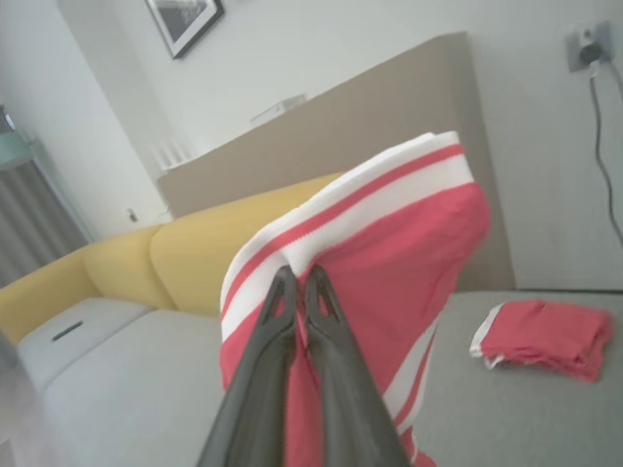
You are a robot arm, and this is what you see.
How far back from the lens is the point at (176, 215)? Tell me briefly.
Somewhere near 1.75 metres.

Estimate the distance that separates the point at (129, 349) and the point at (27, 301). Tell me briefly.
approx 1.67 metres

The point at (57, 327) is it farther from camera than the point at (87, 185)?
No.

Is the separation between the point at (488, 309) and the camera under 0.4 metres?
No.

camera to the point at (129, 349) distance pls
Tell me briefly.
Close to 1.09 metres.

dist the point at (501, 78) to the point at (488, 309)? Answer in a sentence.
I get 0.62 metres.

